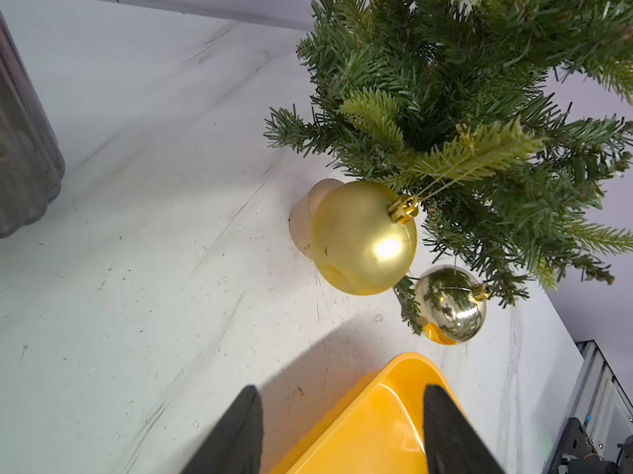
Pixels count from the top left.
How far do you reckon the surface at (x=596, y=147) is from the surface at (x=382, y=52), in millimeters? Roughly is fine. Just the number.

151

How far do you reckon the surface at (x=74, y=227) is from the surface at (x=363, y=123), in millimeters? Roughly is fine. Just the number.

249

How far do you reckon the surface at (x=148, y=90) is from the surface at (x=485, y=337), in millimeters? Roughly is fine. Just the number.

535

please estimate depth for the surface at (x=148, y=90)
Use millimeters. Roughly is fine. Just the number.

367

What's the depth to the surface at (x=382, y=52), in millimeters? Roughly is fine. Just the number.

229

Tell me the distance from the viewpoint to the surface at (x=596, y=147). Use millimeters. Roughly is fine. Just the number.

193

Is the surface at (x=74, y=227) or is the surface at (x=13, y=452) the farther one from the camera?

surface at (x=74, y=227)

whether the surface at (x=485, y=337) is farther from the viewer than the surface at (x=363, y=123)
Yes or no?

Yes.

